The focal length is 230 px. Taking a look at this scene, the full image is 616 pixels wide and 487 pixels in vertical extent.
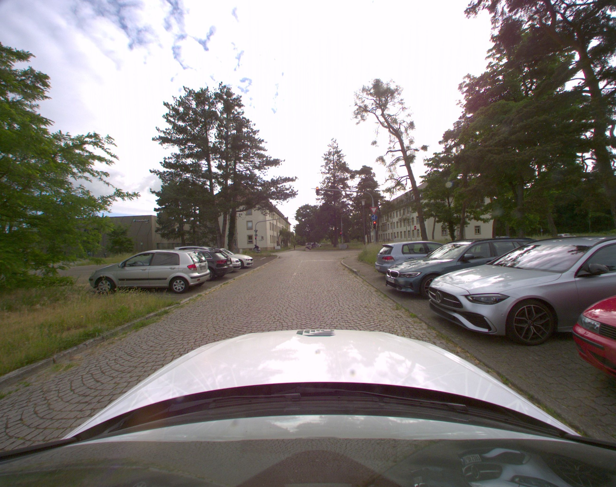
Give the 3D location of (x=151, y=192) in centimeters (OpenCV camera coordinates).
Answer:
(-1606, -485, 2302)

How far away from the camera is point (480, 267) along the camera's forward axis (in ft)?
14.5

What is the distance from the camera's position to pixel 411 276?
6.10 metres

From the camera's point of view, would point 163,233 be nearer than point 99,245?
No

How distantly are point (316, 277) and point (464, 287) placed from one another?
697 cm

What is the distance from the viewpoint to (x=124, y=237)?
45.1 m

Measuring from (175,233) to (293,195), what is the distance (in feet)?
106

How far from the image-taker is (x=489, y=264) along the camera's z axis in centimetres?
489

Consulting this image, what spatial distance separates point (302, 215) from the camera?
6711 centimetres

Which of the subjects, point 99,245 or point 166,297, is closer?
point 166,297

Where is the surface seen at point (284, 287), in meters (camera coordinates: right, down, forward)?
(-1.01, 1.58, 8.24)

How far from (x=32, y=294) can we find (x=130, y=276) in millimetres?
2338

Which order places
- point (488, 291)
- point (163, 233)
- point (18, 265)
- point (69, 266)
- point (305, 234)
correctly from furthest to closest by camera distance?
point (305, 234) → point (163, 233) → point (69, 266) → point (18, 265) → point (488, 291)

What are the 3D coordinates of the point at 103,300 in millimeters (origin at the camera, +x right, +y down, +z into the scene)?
(-5713, 1581, 6307)

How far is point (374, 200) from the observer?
141 feet

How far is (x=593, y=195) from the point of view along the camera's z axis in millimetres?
9150

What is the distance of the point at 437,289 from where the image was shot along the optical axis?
165 inches

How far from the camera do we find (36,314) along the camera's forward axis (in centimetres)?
549

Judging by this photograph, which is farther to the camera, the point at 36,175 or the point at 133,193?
the point at 133,193

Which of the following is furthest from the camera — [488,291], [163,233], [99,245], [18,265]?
[163,233]

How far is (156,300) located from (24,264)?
3701mm

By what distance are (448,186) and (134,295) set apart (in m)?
34.6

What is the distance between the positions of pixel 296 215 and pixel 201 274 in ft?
188
